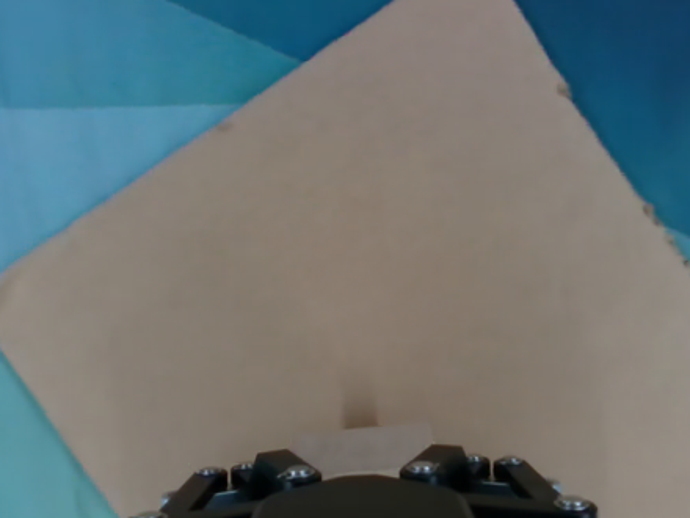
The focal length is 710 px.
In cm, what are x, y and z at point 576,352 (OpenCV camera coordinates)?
(10.8, 4.4, 32.8)

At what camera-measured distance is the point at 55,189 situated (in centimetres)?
34.0

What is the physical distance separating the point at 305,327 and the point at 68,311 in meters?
0.111

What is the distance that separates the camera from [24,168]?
1.118 feet

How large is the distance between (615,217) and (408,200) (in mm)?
97

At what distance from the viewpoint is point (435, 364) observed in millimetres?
329

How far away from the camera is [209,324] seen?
33.2 cm

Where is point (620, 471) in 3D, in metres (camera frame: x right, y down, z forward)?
(0.129, 0.099, 0.326)

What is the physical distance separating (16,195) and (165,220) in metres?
0.072

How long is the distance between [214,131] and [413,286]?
0.118 meters

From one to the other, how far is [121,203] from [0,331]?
0.273ft

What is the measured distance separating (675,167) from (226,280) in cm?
21.7

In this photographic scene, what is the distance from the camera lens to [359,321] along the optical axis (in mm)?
330

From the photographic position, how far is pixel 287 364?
0.331 meters

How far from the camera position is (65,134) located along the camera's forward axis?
13.39 inches

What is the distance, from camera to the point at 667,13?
332 mm

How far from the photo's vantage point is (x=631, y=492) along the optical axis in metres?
0.326

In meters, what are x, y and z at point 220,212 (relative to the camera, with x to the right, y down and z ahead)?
(-0.058, -0.022, 0.333)
